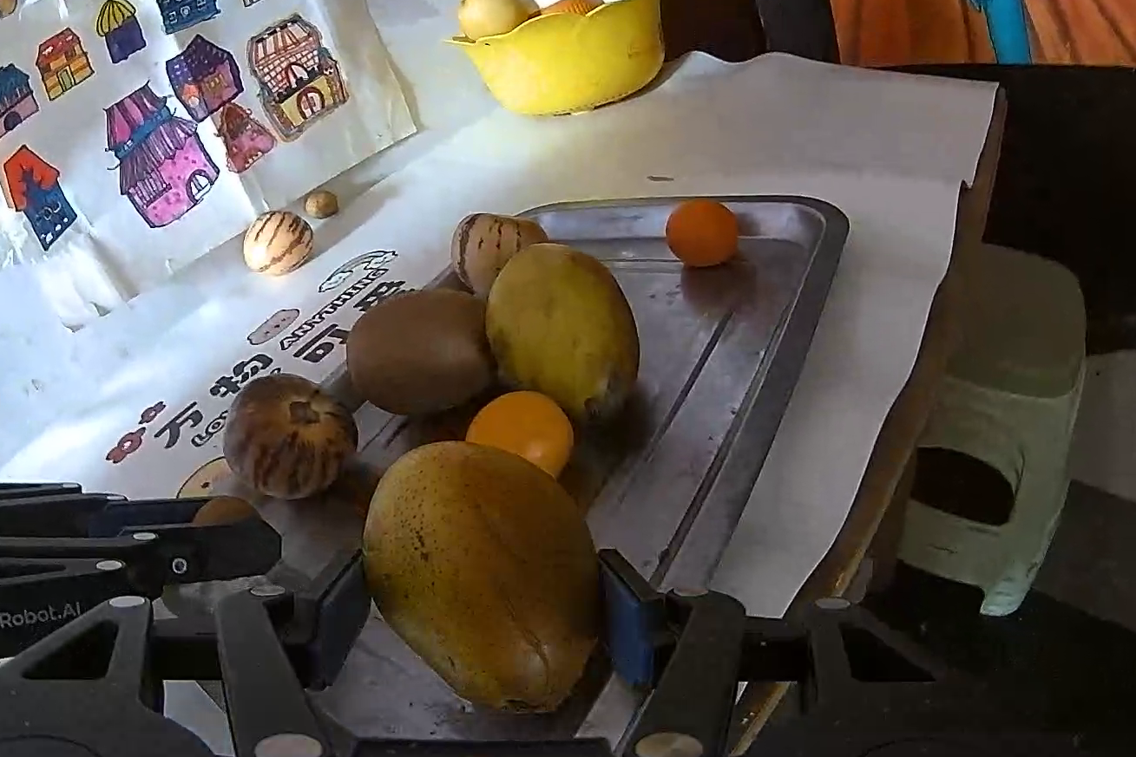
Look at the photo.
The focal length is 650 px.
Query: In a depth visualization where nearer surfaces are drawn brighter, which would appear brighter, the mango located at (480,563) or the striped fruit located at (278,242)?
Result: The mango.
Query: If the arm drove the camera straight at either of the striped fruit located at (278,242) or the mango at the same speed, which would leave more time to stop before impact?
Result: The striped fruit.
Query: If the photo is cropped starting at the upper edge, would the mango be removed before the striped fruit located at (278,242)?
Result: No.
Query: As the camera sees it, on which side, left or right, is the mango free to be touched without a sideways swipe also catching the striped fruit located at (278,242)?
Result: Right.
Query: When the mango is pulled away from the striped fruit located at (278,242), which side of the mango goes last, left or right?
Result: Left.
